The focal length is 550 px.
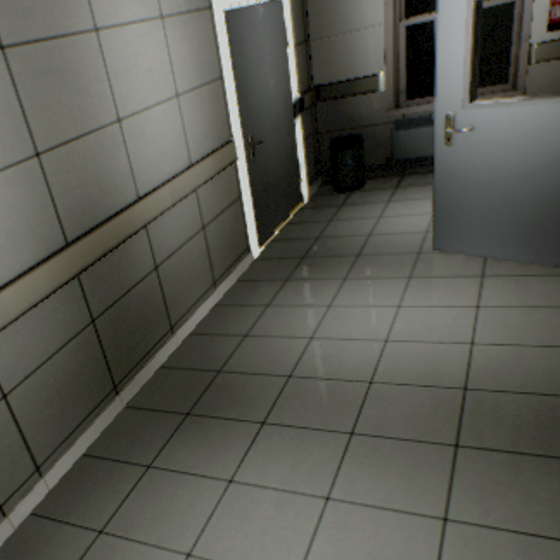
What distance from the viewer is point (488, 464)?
8.83 feet

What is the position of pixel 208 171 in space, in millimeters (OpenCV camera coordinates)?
(-606, -827, 4621)

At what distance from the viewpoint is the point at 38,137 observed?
9.46 feet

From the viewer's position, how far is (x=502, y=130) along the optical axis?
14.5ft

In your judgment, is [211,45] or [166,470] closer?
[166,470]

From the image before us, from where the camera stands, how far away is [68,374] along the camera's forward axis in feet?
9.83

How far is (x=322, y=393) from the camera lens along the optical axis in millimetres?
3373

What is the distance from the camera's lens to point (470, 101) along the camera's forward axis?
451cm

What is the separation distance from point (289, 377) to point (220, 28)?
2978mm

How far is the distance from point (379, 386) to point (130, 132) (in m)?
2.23

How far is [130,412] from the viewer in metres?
3.41

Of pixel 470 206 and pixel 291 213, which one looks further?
pixel 291 213

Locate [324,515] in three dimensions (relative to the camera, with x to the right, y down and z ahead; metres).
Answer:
(0.20, 1.08, 2.46)

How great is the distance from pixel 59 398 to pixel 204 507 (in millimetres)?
1057

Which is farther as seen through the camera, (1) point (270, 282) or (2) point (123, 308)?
(1) point (270, 282)

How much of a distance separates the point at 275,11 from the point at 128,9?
2.71 m

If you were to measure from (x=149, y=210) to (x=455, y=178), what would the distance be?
7.77 feet

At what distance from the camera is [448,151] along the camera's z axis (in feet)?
15.5

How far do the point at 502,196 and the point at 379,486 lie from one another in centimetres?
268

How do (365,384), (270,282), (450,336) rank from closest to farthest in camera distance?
1. (365,384)
2. (450,336)
3. (270,282)

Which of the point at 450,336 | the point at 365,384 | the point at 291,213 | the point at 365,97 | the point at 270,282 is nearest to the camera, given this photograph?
the point at 365,384

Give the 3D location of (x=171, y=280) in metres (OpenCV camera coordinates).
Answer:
(-0.82, 0.02, 4.15)

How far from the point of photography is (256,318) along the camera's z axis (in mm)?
4423
